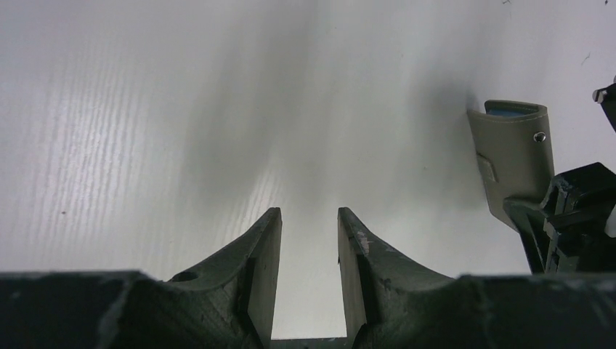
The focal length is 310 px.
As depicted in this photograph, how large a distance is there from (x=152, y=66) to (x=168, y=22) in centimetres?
2.6

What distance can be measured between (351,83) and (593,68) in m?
0.306

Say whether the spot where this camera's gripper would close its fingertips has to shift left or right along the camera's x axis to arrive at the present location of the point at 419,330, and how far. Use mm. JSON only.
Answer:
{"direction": "right", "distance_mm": 17}

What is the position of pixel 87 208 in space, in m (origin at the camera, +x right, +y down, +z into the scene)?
(-0.121, 0.018, 0.167)

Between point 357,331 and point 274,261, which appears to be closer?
point 357,331

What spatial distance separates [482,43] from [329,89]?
0.501 ft

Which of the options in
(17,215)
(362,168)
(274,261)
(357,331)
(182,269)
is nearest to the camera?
(357,331)

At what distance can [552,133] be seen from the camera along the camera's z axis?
12.81 inches

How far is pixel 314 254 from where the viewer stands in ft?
0.756

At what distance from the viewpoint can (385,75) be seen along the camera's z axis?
9.07 inches

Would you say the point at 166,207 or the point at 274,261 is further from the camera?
the point at 166,207

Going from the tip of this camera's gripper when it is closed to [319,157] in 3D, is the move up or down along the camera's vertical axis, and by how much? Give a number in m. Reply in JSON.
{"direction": "up", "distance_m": 0.031}

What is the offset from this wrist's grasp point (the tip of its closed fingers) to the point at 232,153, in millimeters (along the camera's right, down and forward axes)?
(-48, -32, 45)

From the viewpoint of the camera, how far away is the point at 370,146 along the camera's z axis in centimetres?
23.5

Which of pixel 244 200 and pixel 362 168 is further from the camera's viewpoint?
pixel 362 168

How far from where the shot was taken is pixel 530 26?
286mm

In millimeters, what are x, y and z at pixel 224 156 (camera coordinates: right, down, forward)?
(-55, -12, 192)

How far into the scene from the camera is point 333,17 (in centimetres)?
20.6

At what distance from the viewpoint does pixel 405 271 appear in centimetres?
7.5

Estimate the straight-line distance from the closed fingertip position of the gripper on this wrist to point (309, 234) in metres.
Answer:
0.081

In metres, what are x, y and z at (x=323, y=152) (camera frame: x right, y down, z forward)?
(0.007, -0.016, 0.220)

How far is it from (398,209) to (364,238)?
16.3cm

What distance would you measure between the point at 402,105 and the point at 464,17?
0.092 metres

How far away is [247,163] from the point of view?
0.199 m

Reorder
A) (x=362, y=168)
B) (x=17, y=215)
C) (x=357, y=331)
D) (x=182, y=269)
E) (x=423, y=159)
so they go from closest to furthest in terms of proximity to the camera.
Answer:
(x=357, y=331)
(x=17, y=215)
(x=182, y=269)
(x=362, y=168)
(x=423, y=159)

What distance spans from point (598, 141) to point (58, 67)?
508 mm

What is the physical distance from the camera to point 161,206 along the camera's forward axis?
0.182 metres
